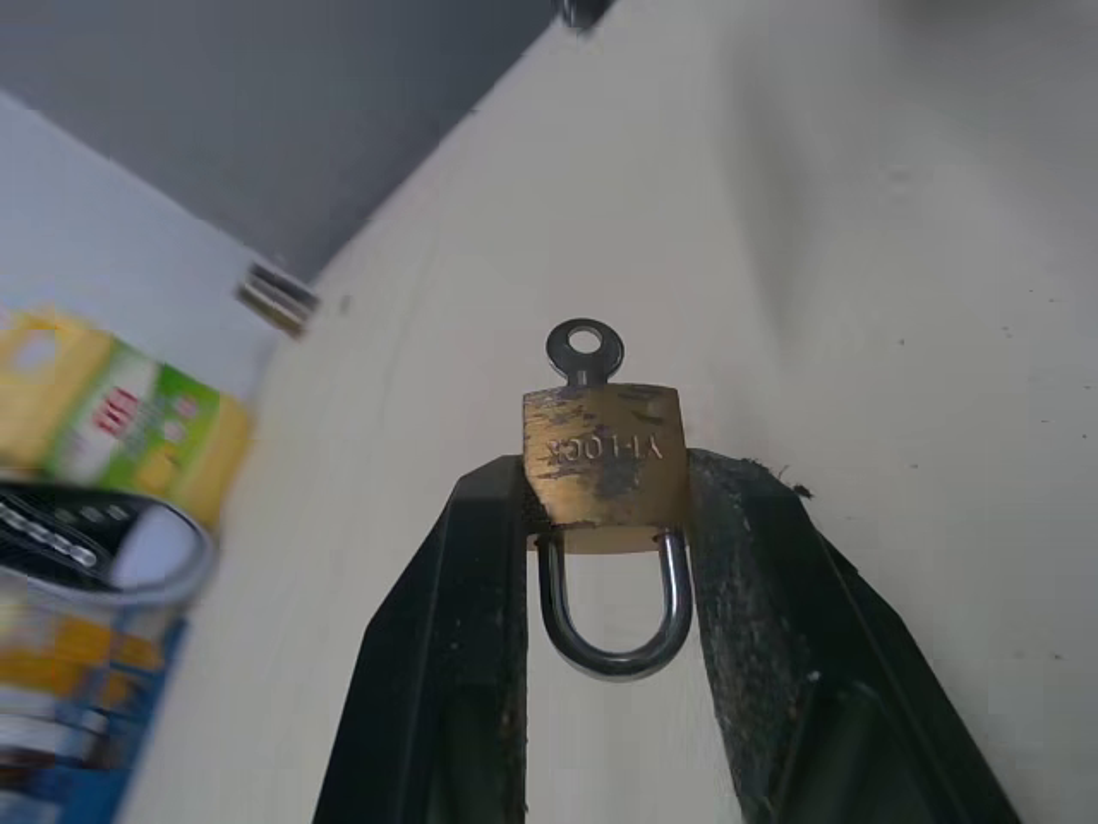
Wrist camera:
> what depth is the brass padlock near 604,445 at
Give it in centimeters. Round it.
9cm
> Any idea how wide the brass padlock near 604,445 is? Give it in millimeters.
20mm
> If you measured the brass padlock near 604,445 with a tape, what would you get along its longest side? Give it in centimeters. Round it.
6cm
